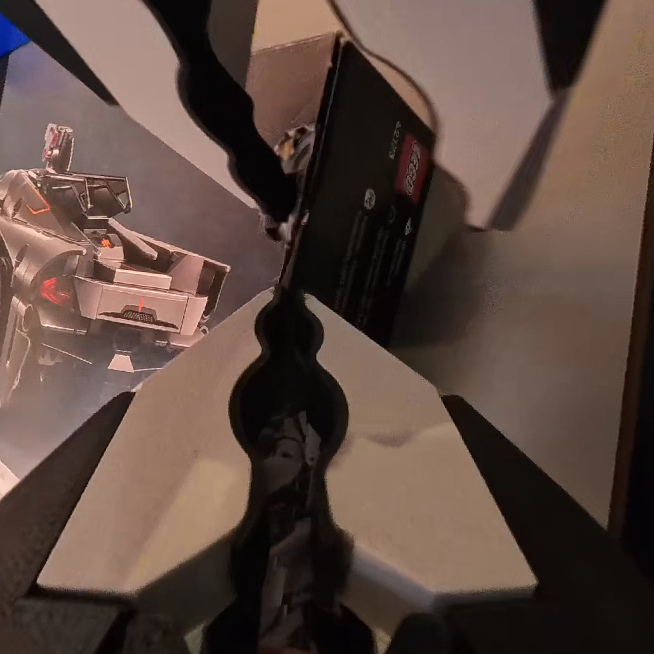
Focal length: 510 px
Query: Quick one: depth of the white table @ (574, 335) in centimeters? Tell me briefly.
Result: 16.9 cm or so.
Query: Of the spot at (346, 73) and the lego box @ (78, 269), which is a longer way from the camera? Answer in a sentence.
Result: The lego box @ (78, 269), it's more distant.
Query: Guess how far the spot at (418, 340) is from the lens. I need it in centimeters. Tell me briefly.
Result: Roughly 20.1 cm from the viewpoint.
Query: From the viewpoint of this shot, is the spot at (300, 577) under 10 cm away?
Result: No.
